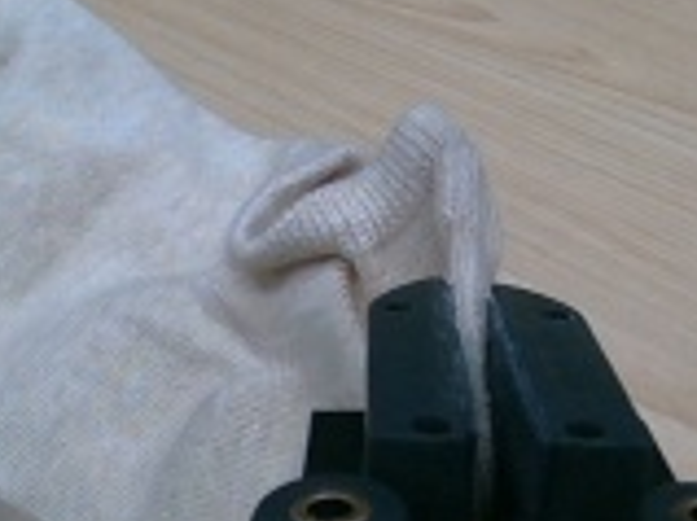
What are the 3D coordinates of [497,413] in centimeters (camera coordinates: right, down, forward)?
(1.4, 1.5, 9.0)

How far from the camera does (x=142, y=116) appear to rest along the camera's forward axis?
16.4 cm

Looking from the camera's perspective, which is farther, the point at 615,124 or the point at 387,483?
the point at 615,124

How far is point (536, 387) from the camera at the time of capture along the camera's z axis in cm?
8.3

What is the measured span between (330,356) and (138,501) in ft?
0.088

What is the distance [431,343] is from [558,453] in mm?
22

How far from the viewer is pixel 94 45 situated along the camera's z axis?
0.172 m

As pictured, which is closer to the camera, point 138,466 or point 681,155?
point 138,466

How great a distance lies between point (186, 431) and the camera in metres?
0.107

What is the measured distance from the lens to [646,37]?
296mm

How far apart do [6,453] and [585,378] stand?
6.9cm

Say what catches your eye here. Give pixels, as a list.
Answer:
- ribbed cuff (480, 321)

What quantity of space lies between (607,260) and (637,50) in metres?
0.095

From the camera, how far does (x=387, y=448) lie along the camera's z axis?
0.249ft

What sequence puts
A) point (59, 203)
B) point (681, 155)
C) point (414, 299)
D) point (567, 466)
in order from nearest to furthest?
point (567, 466)
point (414, 299)
point (59, 203)
point (681, 155)

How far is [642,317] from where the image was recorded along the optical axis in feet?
0.693

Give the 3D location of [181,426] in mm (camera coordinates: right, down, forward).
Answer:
(-19, 19, 108)

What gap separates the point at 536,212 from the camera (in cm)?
23.7
